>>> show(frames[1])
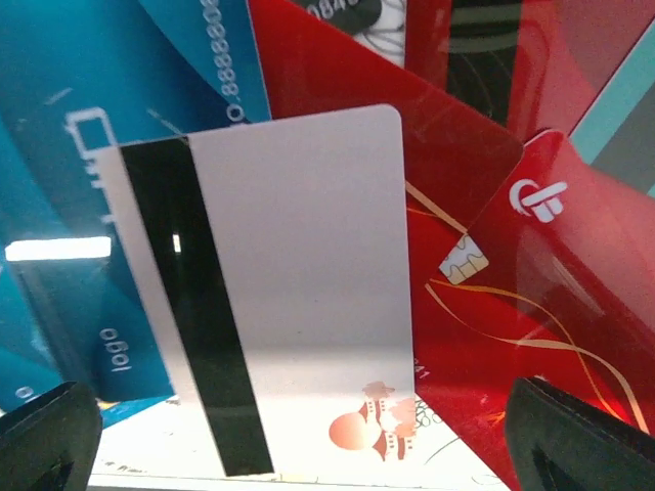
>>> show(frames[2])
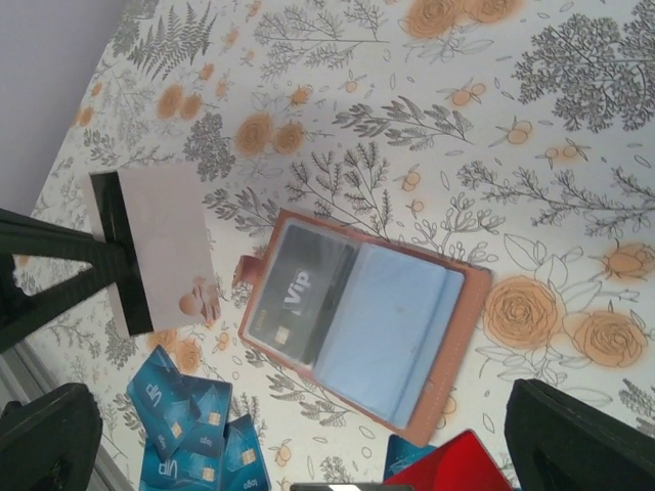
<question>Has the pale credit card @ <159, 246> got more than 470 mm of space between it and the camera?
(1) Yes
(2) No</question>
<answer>2</answer>
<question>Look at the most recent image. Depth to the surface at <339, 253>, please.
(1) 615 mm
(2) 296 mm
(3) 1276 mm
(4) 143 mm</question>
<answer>2</answer>
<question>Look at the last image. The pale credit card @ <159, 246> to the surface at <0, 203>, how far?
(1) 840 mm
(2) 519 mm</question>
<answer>2</answer>
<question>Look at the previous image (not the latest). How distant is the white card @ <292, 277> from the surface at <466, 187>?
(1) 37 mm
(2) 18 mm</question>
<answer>1</answer>
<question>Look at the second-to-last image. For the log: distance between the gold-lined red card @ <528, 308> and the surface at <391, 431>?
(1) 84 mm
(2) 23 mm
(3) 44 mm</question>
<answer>3</answer>
